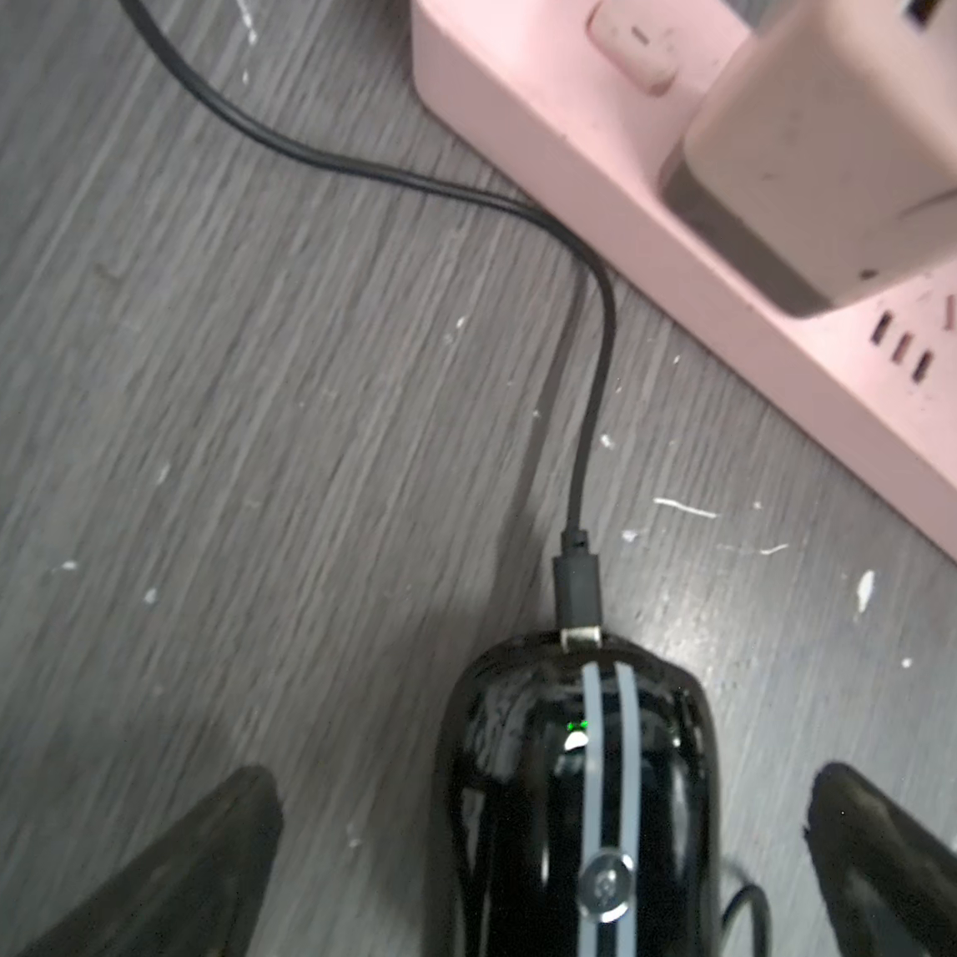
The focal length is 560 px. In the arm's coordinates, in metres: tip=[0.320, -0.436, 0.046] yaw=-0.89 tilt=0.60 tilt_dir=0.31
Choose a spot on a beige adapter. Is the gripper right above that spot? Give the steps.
Beige adapter: pixel (860, 161)
Where the gripper would land: (503, 741)
Offset right in the picture ≈ 0.037 m
Offset up in the picture ≈ 0.090 m
Picture right, in the arm's axes = (cos(yaw), sin(yaw)) = (cos(-0.89), sin(-0.89)) = (0.629, -0.777)
Picture up, in the arm's axes = (-sin(yaw), cos(yaw)) = (0.777, 0.629)
Move = offset right × picture right + offset up × picture up = 0.037 × (0.629, -0.777) + 0.090 × (0.777, 0.629) = (0.093, 0.028) m
New position = tip + move = (0.320, -0.436) + (0.093, 0.028) = (0.413, -0.408) m
Length of the move = √(0.093² + 0.028²) = 0.097 m
Lined up (within 0.02 m)? 0.097 ≥ 0.02, so no
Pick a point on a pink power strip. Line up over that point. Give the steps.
Pink power strip: pixel (927, 380)
Where the gripper would land: (503, 741)
Offset right in the picture ≈ 0.088 m
Offset up in the picture ≈ 0.073 m
Picture right, in the arm's axes = (cos(yaw), sin(yaw)) = (cos(-0.89), sin(-0.89)) = (0.629, -0.777)
Picture up, in the arm's axes = (-sin(yaw), cos(yaw)) = (0.777, 0.629)
Move = offset right × picture right + offset up × picture up = 0.088 × (0.629, -0.777) + 0.073 × (0.777, 0.629) = (0.112, -0.022) m
New position = tip + move = (0.320, -0.436) + (0.112, -0.022) = (0.432, -0.458) m
Length of the move = √(0.112² + (-0.022)²) = 0.114 m
Lined up already (within 0.02 m)? 0.114 ≥ 0.02, so no
